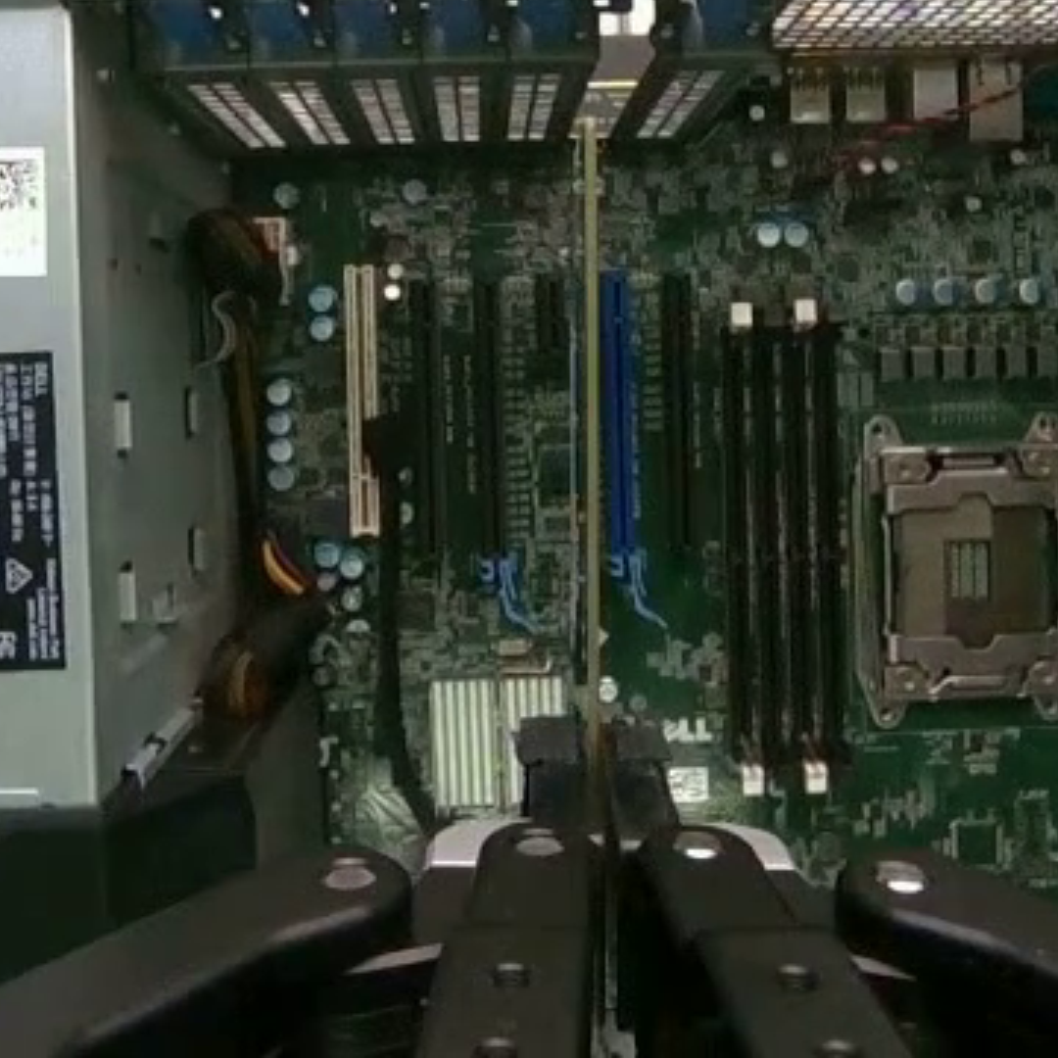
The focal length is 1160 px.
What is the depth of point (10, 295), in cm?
23.5
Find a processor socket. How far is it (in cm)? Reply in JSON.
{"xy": [971, 565], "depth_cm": 38.5}
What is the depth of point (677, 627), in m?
0.385
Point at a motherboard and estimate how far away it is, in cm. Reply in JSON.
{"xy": [891, 374], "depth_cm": 38.1}
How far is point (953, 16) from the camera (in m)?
0.322
